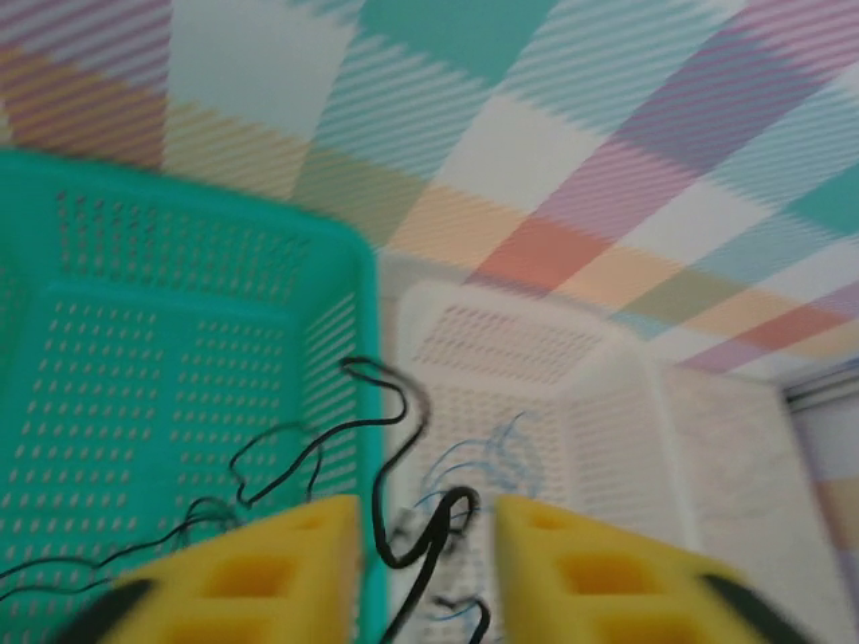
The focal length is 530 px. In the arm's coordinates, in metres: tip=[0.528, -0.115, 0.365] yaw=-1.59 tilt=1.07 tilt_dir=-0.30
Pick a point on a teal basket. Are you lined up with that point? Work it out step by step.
Teal basket: pixel (180, 318)
Where the gripper would land if it went straight down: (196, 613)
Error right in the picture ≈ -0.054 m
Error up in the picture ≈ 0.205 m
Picture right, in the arm's axes = (cos(yaw), sin(yaw)) = (cos(-1.59), sin(-1.59)) = (-0.019, -1.000)
Picture up, in the arm's axes = (-sin(yaw), cos(yaw)) = (1.000, -0.019)
Move = error right × picture right + error up × picture up = -0.054 × (-0.019, -1.000) + 0.205 × (1.000, -0.019) = (0.206, 0.050) m
New position = tip + move = (0.528, -0.115) + (0.206, 0.050) = (0.734, -0.065) m
Distance to move = √(0.206² + 0.050²) = 0.212 m
Lined up (within 0.02 m)? 0.212 ≥ 0.02, so no
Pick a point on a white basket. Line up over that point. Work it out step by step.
White basket: pixel (493, 354)
Where the gripper would land if it went straight down: (196, 613)
Error right in the picture ≈ 0.212 m
Error up in the picture ≈ 0.213 m
Picture right, in the arm's axes = (cos(yaw), sin(yaw)) = (cos(-1.59), sin(-1.59)) = (-0.019, -1.000)
Picture up, in the arm's axes = (-sin(yaw), cos(yaw)) = (1.000, -0.019)
Move = error right × picture right + error up × picture up = 0.212 × (-0.019, -1.000) + 0.213 × (1.000, -0.019) = (0.209, -0.216) m
New position = tip + move = (0.528, -0.115) + (0.209, -0.216) = (0.737, -0.331) m
Distance to move = √(0.209² + (-0.216)²) = 0.301 m
Lined up before moving (within 0.02 m)? 0.301 ≥ 0.02, so no
